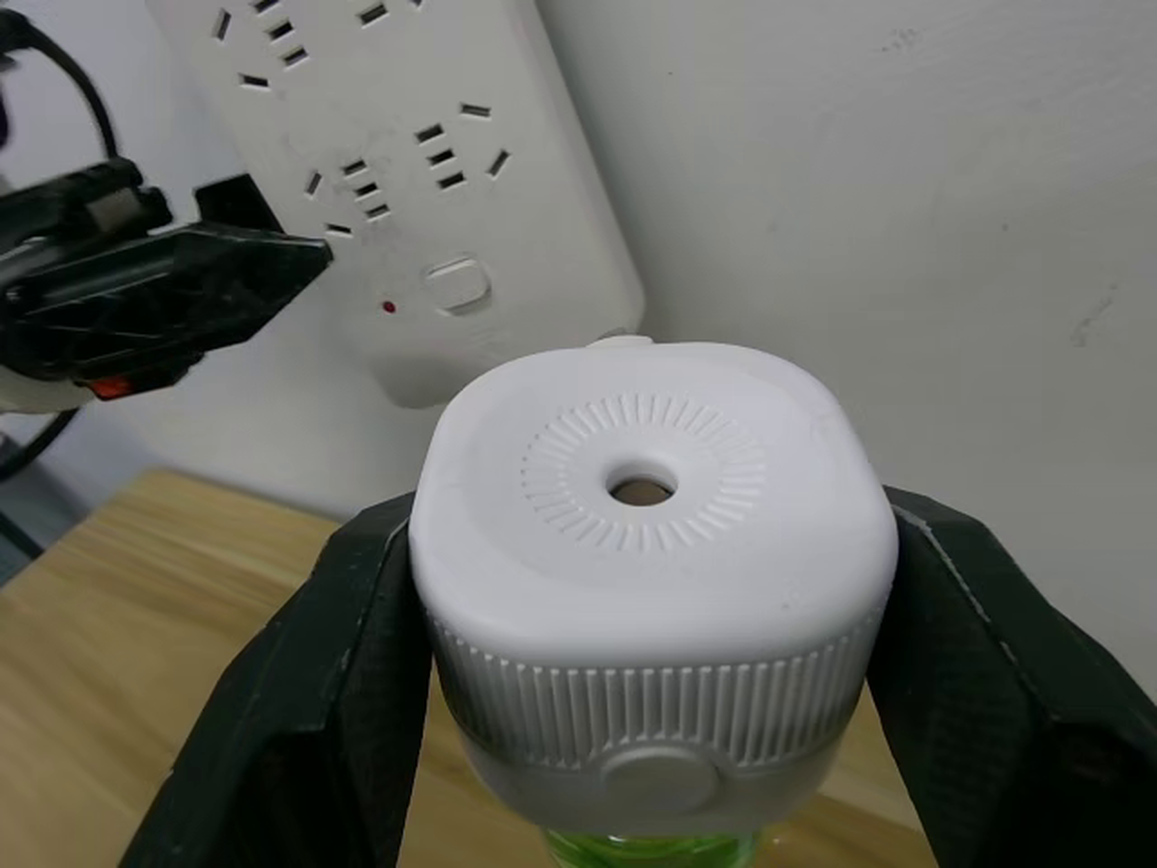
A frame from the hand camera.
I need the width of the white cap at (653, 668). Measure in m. 0.048 m.
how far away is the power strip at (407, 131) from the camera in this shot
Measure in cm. 17.7 cm.
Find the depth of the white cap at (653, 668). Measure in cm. 6.6 cm.
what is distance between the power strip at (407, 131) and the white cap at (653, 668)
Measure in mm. 156 mm.
